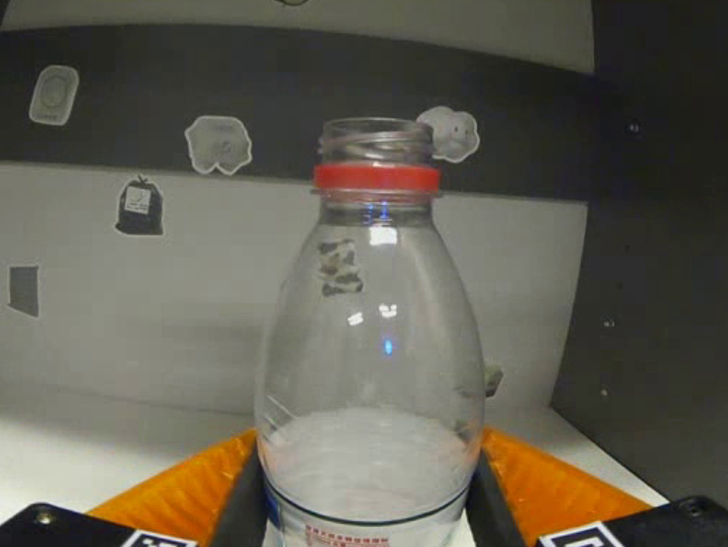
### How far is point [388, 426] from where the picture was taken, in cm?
9.8

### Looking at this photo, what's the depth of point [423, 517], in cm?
10.3

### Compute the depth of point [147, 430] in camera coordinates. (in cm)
30.7

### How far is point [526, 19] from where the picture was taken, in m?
0.271

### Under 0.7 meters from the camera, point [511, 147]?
Yes.

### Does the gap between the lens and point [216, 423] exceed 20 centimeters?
Yes.

